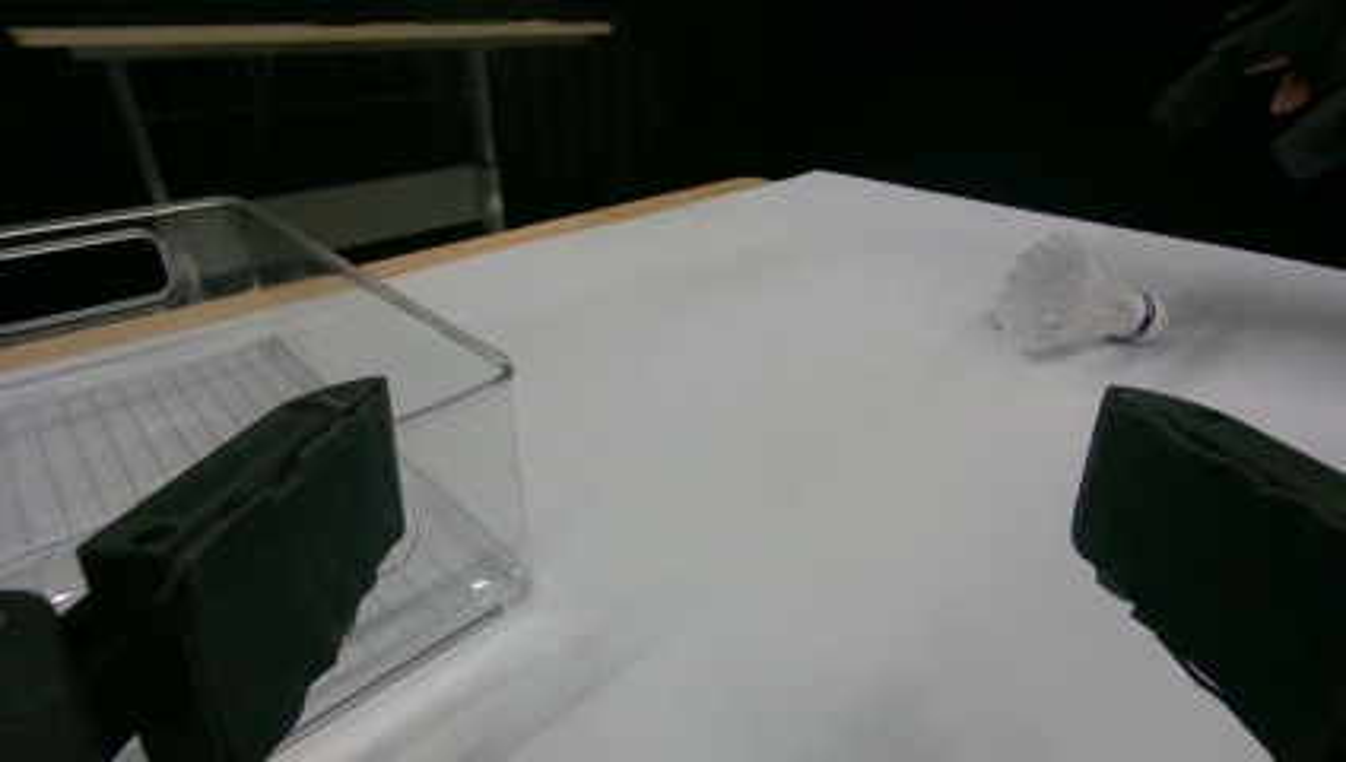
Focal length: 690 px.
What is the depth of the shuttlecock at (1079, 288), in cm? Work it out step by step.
Actual size ≈ 5.7 cm
Edge pixels: (1074, 235), (1084, 342)
Size in the image = √((1084 - 1074)² + (342 - 235)²) = 107 px
Distance = focal length × actual size / size in the image = 690 × 5.7 / 107 = 36.8 cm
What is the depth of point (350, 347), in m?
0.268
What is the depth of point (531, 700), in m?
0.183
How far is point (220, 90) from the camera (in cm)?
165.9
